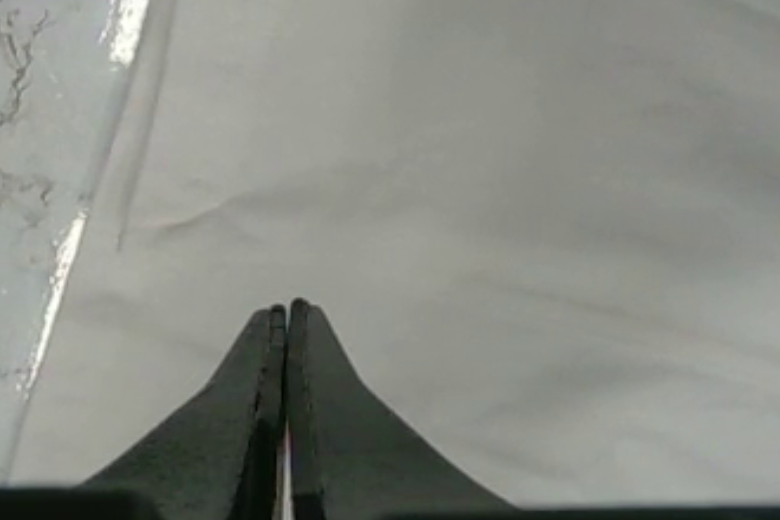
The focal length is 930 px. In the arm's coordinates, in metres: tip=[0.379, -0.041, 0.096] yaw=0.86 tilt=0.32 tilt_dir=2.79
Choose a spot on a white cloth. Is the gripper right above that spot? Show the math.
White cloth: pixel (599, 62)
Where the gripper would land: (328, 96)
Error right in the image ~ 0.060 m
Error up in the image ~ 0.011 m
Image right, in the arm's axes = (cos(yaw), sin(yaw)) = (cos(0.86), sin(0.86)) = (0.652, 0.758)
Image up, in the arm's axes = (-sin(yaw), cos(yaw)) = (-0.758, 0.652)
Move = error right * image right + error up * image up = 0.060 * (0.652, 0.758) + 0.011 * (-0.758, 0.652) = (0.031, 0.053) m
Target = tip + move = (0.379, -0.041) + (0.031, 0.053) = (0.410, 0.012) m
Length of the move = sqrt(0.031**2 + 0.053**2) = 0.061 m
Lined up (within 0.02 m)? 0.061 >= 0.02, so no
